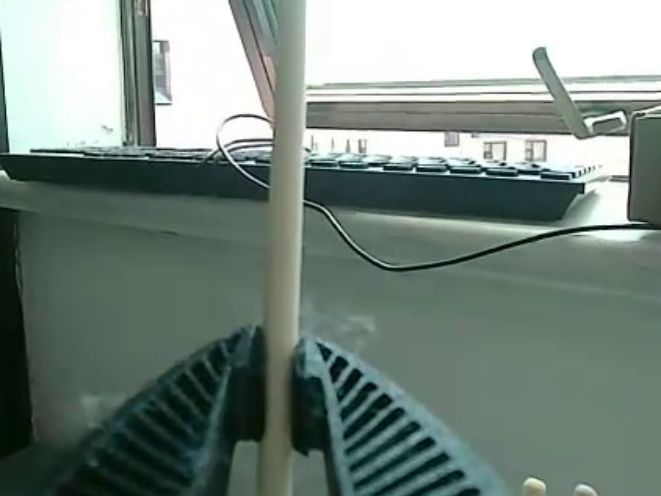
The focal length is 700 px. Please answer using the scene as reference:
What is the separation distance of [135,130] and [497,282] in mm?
490

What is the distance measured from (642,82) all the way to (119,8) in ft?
1.720

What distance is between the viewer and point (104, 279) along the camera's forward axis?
59.7 cm

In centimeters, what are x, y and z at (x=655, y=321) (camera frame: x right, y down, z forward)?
(15.3, 3.5, 33.8)

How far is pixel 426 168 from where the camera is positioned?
1.326 feet

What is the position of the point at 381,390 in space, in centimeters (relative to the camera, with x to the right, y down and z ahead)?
(0.8, 2.2, 11.1)

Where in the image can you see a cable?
(431, 265)

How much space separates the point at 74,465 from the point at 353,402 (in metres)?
0.040

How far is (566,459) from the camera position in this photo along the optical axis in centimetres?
39.0

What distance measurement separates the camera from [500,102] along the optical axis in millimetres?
747

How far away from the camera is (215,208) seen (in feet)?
1.559

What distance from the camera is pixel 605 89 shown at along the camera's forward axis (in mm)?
691

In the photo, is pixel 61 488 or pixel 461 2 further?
pixel 461 2

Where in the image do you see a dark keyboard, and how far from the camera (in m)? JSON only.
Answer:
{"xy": [321, 176], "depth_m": 0.424}

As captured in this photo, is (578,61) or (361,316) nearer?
(361,316)

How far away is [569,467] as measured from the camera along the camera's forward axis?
0.390 meters

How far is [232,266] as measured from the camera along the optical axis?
1.637 feet

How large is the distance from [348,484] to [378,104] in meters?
0.762

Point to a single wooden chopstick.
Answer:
(288,121)

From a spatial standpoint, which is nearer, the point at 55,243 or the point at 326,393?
the point at 326,393
